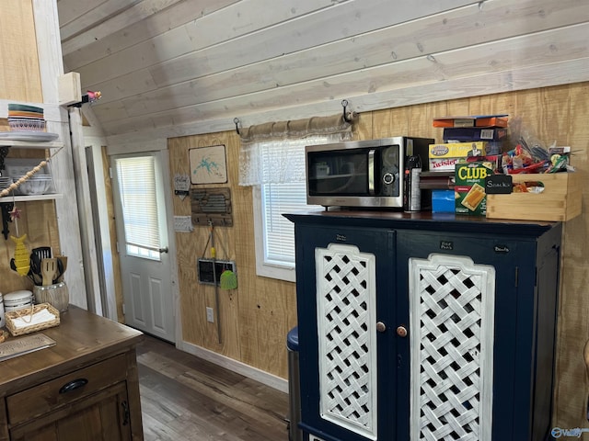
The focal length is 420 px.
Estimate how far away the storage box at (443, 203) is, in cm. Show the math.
Opposite edges: (443, 189), (443, 213)
Physical span: about 10.1 cm
Span in the image = 213 - 189 = 24 px
Depth = focal length * physical span / span in the image = 420 * 10.1 / 24 = 176.8 cm
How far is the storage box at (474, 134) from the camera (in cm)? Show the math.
Opposite edges: (442, 135), (506, 133)
Physical span: about 28.4 cm
Span in the image = sqrt((506 - 442)^2 + (135 - 133)^2) = 64 px
Depth = focal length * physical span / span in the image = 420 * 28.4 / 64 = 186.4 cm
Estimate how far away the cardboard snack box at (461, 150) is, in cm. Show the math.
Opposite edges: (428, 151), (486, 148)
Physical span: about 24.6 cm
Span in the image = sqrt((486 - 428)^2 + (151 - 148)^2) = 58 px
Depth = focal length * physical span / span in the image = 420 * 24.6 / 58 = 178.1 cm
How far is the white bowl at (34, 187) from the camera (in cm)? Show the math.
Opposite edges: (17, 188), (51, 186)
Physical span: about 15.3 cm
Span in the image = sqrt((51 - 17)^2 + (188 - 186)^2) = 34 px
Depth = focal length * physical span / span in the image = 420 * 15.3 / 34 = 189.0 cm
